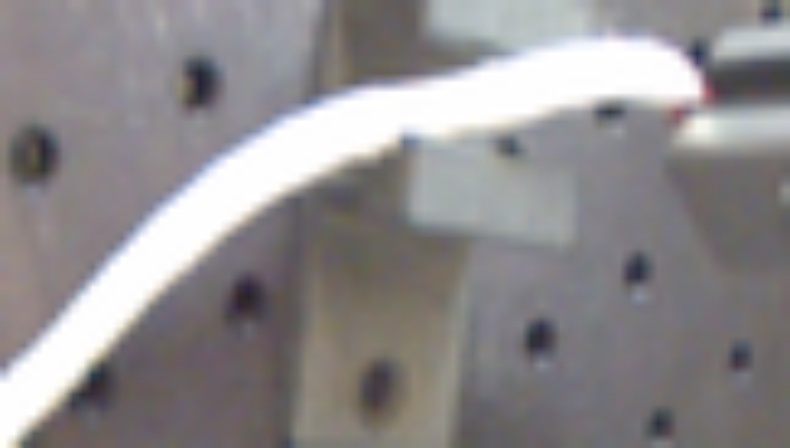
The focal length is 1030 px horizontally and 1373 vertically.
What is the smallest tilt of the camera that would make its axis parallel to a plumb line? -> about 32 degrees
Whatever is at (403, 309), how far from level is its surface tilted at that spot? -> about 2 degrees
